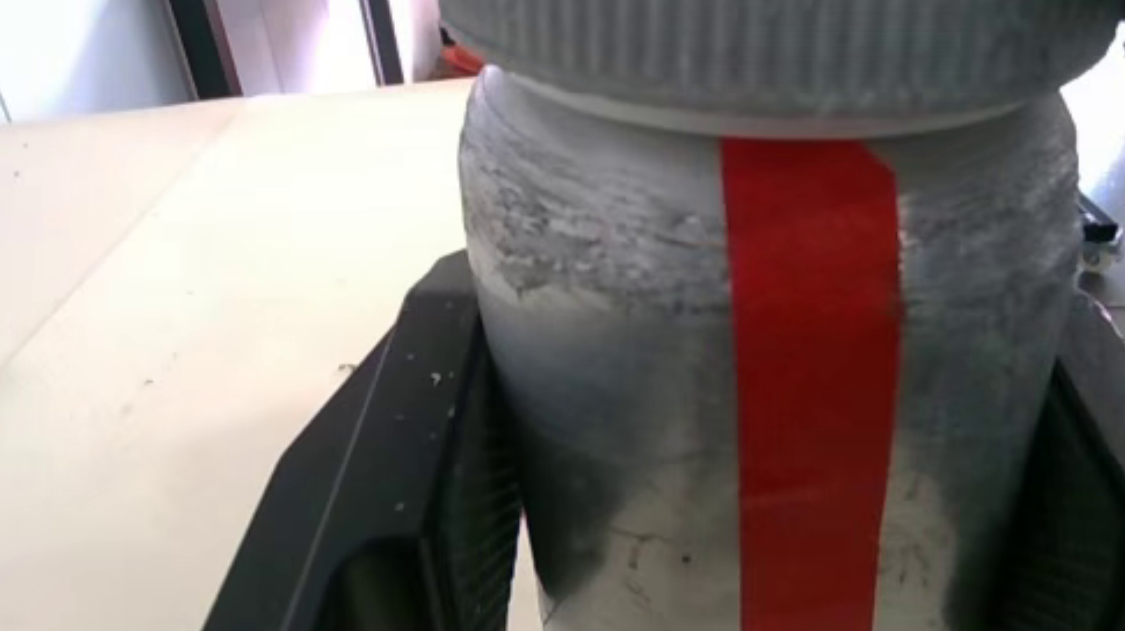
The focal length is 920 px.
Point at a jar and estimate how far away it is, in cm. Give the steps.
Location: (768, 437)
Edges: (478, 287), (1068, 287)
Size in the image = 1068 - 478 = 590 px
Physical size: about 4.1 cm
Distance = focal length * physical size / size in the image = 920 * 4.1 / 590 = 6.4 cm
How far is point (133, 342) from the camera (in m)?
0.363
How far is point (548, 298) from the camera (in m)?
0.061
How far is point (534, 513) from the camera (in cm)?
7.6
